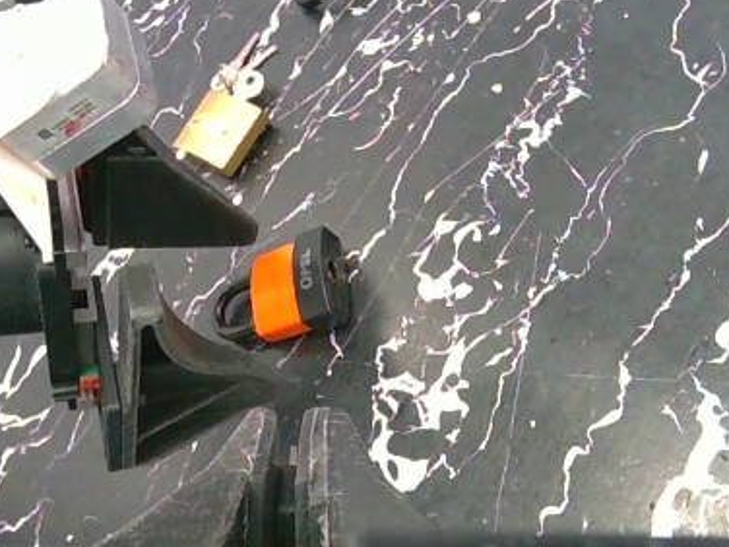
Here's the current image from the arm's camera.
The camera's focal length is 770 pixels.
**How far apart are pixel (588, 90) and pixel (128, 464) in real space, point to point? Use a full sentence.**
A straight line from pixel (588, 90) to pixel (128, 464) would be 25.1 centimeters long.

**Please tell me the depth of pixel (493, 258) as seen from the camera. Use a full sentence.**
The estimated depth of pixel (493, 258) from the camera is 33.2 centimeters.

**distance from pixel (619, 491) to pixel (446, 381)? Use a full sentence.**
The direct distance between pixel (619, 491) and pixel (446, 381) works out to 8.1 centimeters.

